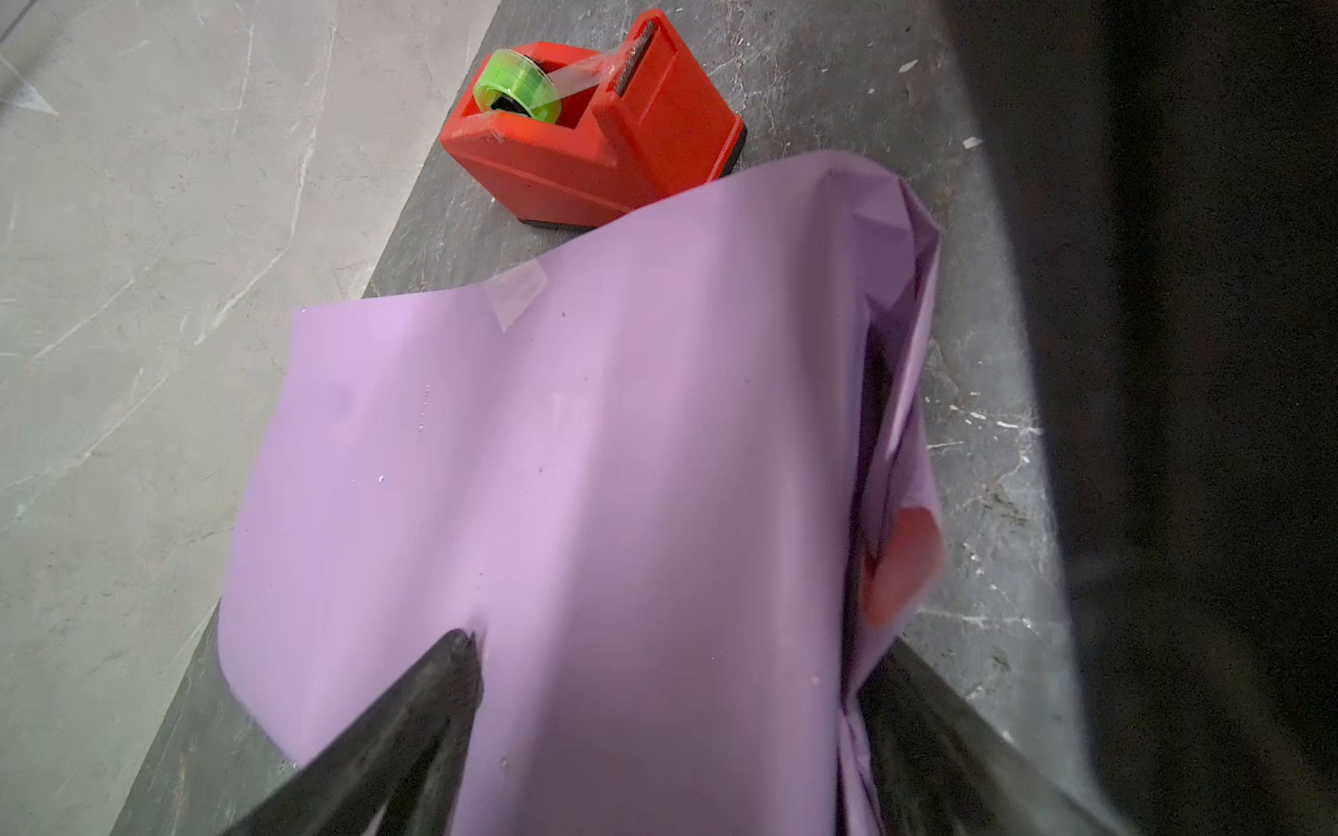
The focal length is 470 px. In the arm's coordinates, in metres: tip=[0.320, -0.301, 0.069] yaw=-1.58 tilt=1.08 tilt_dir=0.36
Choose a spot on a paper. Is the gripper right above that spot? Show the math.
Paper: at (573, 483)
Spot straight below the gripper: (665, 667)
Gap right in the picture ≈ -0.008 m
Gap up in the picture ≈ 0.032 m
Picture right, in the arm's axes = (cos(yaw), sin(yaw)) = (cos(-1.58), sin(-1.58)) = (-0.009, -1.000)
Picture up, in the arm's axes = (-sin(yaw), cos(yaw)) = (1.000, -0.009)
Move = gap right * picture right + gap up * picture up = -0.008 * (-0.009, -1.000) + 0.032 * (1.000, -0.009) = (0.032, 0.008) m
Target = tip + move = (0.320, -0.301) + (0.032, 0.008) = (0.352, -0.293) m
Length of the move = sqrt(0.032^2 + 0.008^2) = 0.033 m
Lined up (within 0.02 m)? 0.033 >= 0.02, so no
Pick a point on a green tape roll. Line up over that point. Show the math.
Green tape roll: at (513, 76)
Spot straight below the gripper: (665, 667)
Gap right in the picture ≈ -0.069 m
Gap up in the picture ≈ 0.229 m
Picture right, in the arm's axes = (cos(yaw), sin(yaw)) = (cos(-1.58), sin(-1.58)) = (-0.009, -1.000)
Picture up, in the arm's axes = (-sin(yaw), cos(yaw)) = (1.000, -0.009)
Move = gap right * picture right + gap up * picture up = -0.069 * (-0.009, -1.000) + 0.229 * (1.000, -0.009) = (0.230, 0.067) m
Target = tip + move = (0.320, -0.301) + (0.230, 0.067) = (0.550, -0.234) m
Length of the move = sqrt(0.230^2 + 0.067^2) = 0.240 m
Already lined up (within 0.02 m)? 0.240 >= 0.02, so no
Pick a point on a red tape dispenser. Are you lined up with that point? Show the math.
Red tape dispenser: at (582, 132)
Spot straight below the gripper: (665, 667)
Gap right in the picture ≈ -0.042 m
Gap up in the picture ≈ 0.196 m
Picture right, in the arm's axes = (cos(yaw), sin(yaw)) = (cos(-1.58), sin(-1.58)) = (-0.009, -1.000)
Picture up, in the arm's axes = (-sin(yaw), cos(yaw)) = (1.000, -0.009)
Move = gap right * picture right + gap up * picture up = -0.042 * (-0.009, -1.000) + 0.196 * (1.000, -0.009) = (0.196, 0.040) m
Target = tip + move = (0.320, -0.301) + (0.196, 0.040) = (0.516, -0.261) m
Length of the move = sqrt(0.196^2 + 0.040^2) = 0.200 m
Lined up (within 0.02 m)? 0.200 >= 0.02, so no
